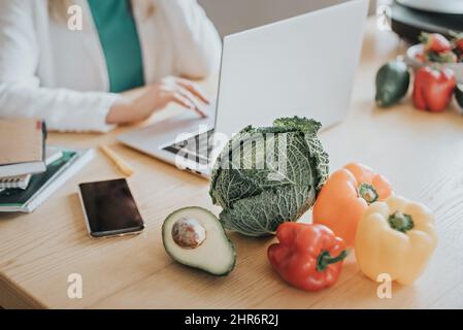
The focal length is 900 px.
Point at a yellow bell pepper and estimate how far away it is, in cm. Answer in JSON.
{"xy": [395, 239], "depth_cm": 101.2}
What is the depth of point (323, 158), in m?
1.080
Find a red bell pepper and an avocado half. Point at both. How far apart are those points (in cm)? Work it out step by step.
Red bell pepper: at (307, 255), depth ≈ 101.1 cm
Avocado half: at (198, 240), depth ≈ 104.3 cm
Difference across the image ≈ 12.5 cm
Depth difference = 104.3 - 101.1 = 3.2 cm
Distance = sqrt(difference across the image^2 + depth difference^2) = sqrt(12.5^2 + 3.2^2) = 12.9 cm
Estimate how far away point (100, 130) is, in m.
1.423
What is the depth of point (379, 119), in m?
1.504
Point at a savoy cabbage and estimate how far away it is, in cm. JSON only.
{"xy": [269, 175], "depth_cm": 103.8}
